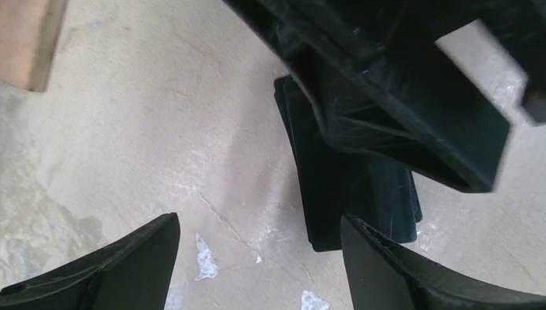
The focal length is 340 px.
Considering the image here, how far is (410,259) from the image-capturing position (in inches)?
3.60

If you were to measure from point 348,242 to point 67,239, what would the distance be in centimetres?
19.8

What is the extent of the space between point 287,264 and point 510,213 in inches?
4.87

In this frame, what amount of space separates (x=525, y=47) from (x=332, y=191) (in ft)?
0.396

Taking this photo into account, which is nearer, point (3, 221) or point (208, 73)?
point (208, 73)

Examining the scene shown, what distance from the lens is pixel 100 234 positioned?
222 millimetres

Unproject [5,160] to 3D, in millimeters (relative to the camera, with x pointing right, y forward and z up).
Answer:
(-184, 230, -4)

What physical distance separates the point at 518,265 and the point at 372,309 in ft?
0.416

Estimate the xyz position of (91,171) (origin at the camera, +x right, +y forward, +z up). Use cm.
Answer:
(-11.7, 21.7, -1.0)

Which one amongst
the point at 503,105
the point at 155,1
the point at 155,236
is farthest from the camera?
the point at 155,1

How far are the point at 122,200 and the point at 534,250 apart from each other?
0.787 ft

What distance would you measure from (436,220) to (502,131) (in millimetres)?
105

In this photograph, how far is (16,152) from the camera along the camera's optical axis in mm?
227

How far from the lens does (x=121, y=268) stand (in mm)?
90

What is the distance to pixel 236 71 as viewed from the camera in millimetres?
191

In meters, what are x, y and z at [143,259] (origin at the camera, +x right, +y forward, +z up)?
(-0.041, 0.105, -0.033)

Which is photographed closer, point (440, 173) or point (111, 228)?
point (440, 173)

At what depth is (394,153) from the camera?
4.44 inches

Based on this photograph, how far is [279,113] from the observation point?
189 millimetres

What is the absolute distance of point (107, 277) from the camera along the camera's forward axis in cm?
8.2

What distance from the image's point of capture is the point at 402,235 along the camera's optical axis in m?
0.170

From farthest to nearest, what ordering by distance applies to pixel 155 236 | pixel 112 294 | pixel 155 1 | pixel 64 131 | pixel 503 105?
pixel 64 131 → pixel 155 1 → pixel 503 105 → pixel 155 236 → pixel 112 294

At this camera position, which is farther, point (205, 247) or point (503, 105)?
point (205, 247)
